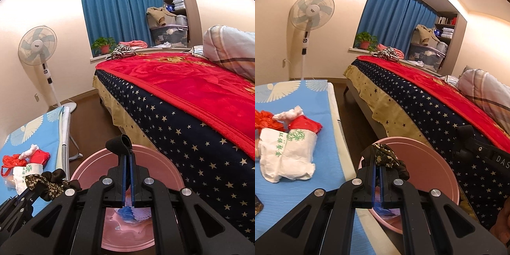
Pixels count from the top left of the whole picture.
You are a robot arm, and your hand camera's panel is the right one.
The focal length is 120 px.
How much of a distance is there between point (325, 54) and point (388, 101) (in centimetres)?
121.4

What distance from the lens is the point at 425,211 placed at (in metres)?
0.062

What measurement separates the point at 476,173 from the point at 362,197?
0.285 metres

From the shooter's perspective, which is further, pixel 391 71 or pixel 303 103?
pixel 391 71

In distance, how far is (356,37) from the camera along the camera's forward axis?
4.349ft

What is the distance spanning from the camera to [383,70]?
55.8 cm

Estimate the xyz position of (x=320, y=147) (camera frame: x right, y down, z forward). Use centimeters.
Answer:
(-11.8, 3.9, 20.5)

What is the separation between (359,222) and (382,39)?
2438 mm

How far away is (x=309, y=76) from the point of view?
1.196m

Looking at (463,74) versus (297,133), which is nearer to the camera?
(297,133)

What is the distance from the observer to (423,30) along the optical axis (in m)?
1.681

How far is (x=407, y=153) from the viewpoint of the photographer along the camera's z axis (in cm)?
33.6

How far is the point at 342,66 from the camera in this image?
1352 mm

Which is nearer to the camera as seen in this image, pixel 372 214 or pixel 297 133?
pixel 372 214

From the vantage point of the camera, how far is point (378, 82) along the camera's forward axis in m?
0.578

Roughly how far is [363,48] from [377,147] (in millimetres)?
1830

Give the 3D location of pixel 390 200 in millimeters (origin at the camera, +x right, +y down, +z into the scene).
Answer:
(6, 46, 66)

